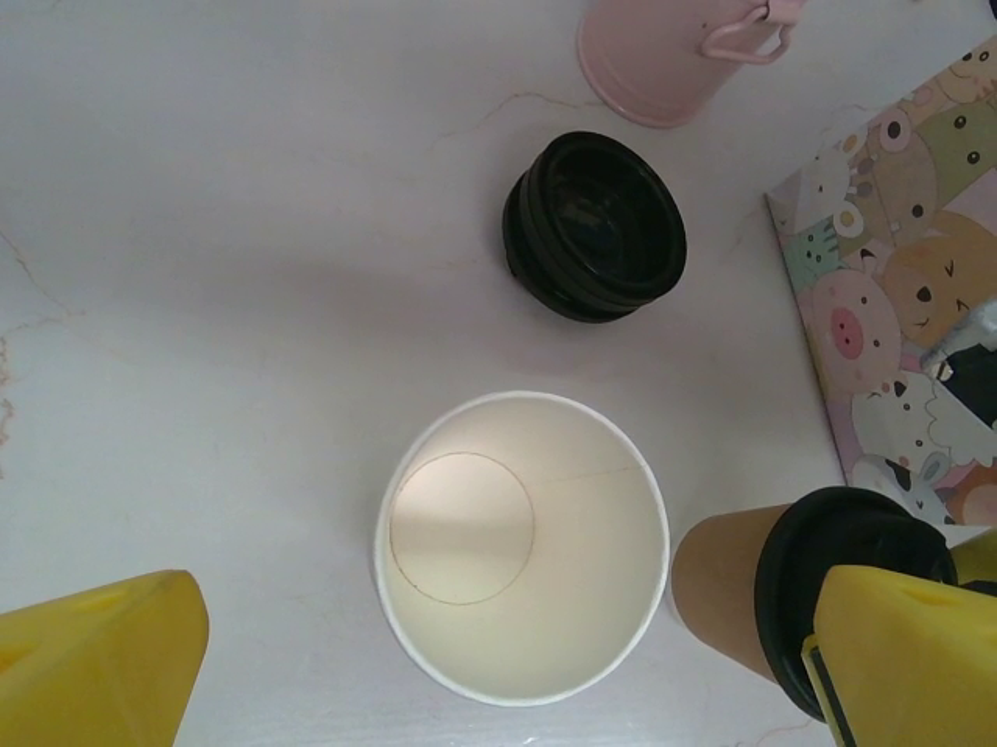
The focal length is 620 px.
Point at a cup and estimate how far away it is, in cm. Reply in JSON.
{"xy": [521, 540], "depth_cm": 26.1}
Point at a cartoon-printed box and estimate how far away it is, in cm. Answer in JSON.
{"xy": [884, 221], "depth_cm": 30.0}
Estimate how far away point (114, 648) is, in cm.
7.5
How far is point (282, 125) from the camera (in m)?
0.30
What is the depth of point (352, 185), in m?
0.30
